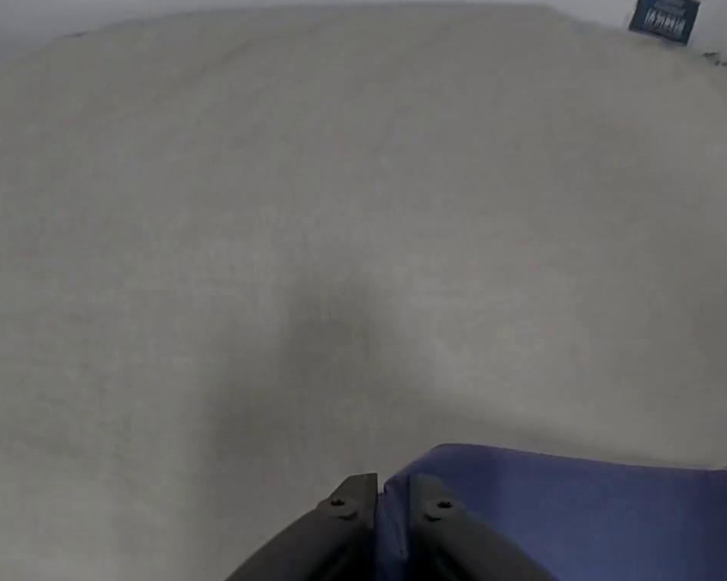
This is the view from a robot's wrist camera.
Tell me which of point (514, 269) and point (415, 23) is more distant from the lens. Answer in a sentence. Seen from the camera, of point (514, 269) and point (415, 23) the further one is point (415, 23).
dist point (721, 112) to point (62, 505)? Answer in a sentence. From point (721, 112) to point (62, 505) it is 31.7 inches.
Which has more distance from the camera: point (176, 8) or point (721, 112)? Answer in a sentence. Looking at point (721, 112) and point (176, 8), the one further back is point (176, 8).
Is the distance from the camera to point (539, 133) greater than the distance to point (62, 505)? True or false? True.
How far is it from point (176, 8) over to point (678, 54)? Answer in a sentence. distance from point (176, 8) to point (678, 54) is roughly 37.5 inches
